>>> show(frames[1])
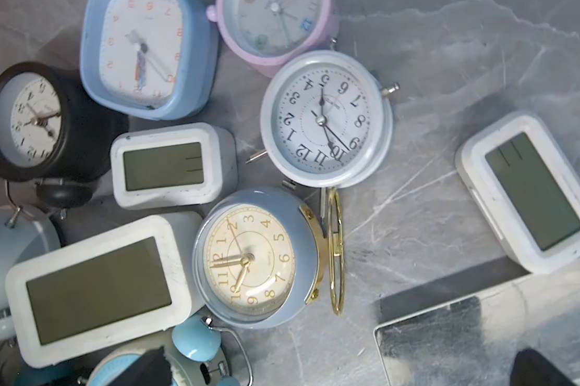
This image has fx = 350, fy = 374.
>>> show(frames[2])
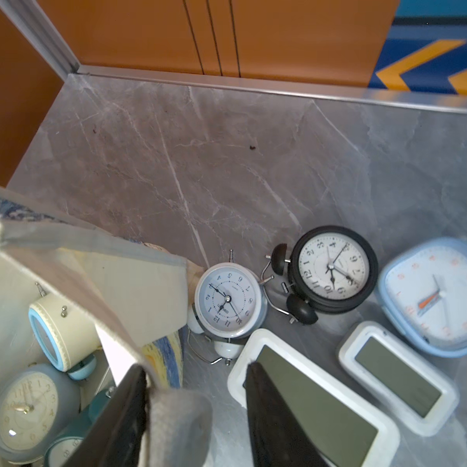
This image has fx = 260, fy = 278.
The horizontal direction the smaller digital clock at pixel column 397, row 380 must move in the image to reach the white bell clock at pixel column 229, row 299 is left.
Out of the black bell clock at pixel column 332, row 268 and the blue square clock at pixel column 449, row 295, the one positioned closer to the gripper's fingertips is the black bell clock.
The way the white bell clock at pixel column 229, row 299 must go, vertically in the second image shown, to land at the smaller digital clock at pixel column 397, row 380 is down.
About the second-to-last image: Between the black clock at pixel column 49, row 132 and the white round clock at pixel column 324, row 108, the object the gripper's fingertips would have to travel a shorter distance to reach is the white round clock.
